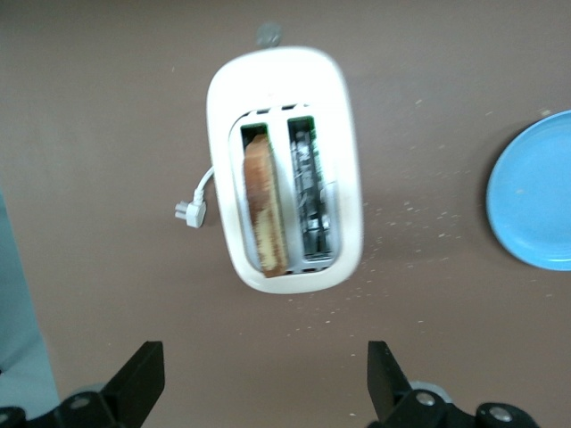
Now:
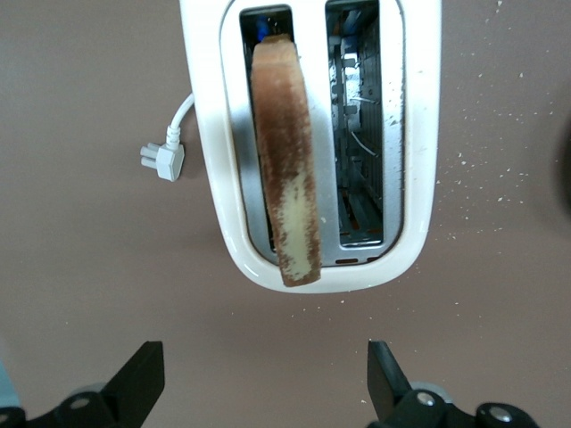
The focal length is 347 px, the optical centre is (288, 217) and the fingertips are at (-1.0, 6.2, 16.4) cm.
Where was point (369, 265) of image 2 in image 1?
[323, 271]
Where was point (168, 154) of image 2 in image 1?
[194, 208]
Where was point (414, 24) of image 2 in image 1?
[332, 131]
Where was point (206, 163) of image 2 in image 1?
[220, 210]
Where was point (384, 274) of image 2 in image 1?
[335, 277]
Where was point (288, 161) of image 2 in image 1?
[259, 203]
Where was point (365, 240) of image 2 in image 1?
[321, 256]
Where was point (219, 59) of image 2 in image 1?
[228, 153]
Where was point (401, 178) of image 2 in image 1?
[338, 215]
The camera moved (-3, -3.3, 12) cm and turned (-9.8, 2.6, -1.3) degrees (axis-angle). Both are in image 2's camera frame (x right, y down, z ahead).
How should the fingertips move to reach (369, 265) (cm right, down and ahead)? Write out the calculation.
Same point in image 1: (323, 271)
Lens distortion: small
Corrected for the turn = (323, 271) rotated by (9.8, -2.6, 1.3) degrees = (306, 212)
Parallax in x = 306 - 369 = -63 px
Pixels from centre = 306 - 288 = 18 px
Depth = (focal length * move right - pixels from centre * move ahead) / parallax = (347 * (-3) - 18 * 12) / (-63) = (-1041 - 216) / (-63) = -1257 / (-63) = 20.0 cm
Right of the camera = (x - centre x) * depth / focal length = (369 - 288) * 20.0 / 347 = 4.7 cm
Down from the camera = (y - centre y) * depth / focal length = (265 - 217) * 20.0 / 347 = 2.8 cm
From the fingertips = (right, down, depth) - fingertips = (4.7, 2.8, 20.0) - (-1.0, 6.2, 16.4) = (5.7, -3.4, 3.6) cm
Would the fingertips close on that exact spot? no
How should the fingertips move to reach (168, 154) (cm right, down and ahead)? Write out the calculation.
Same point in image 1: (194, 208)
Lens distortion: small
Corrected for the turn = (194, 208) rotated by (9.8, -2.6, 1.3) degrees = (176, 145)
Parallax in y = 145 - 154 = -9 px, too small to triangulate
Depth ≈ 32.3 cm
Right of the camera = (x - centre x) * depth / focal length = (168 - 288) * 32.3 / 347 = -11.2 cm
Down from the camera = (y - centre y) * depth / focal length = (154 - 217) * 32.3 / 347 = -5.9 cm
From the fingertips = (right, down, depth) - fingertips = (-11.2, -5.9, 32.3) - (-1.0, 6.2, 16.4) = (-10.2, -12.1, 15.9) cm
Would the fingertips close on that exact spot? no
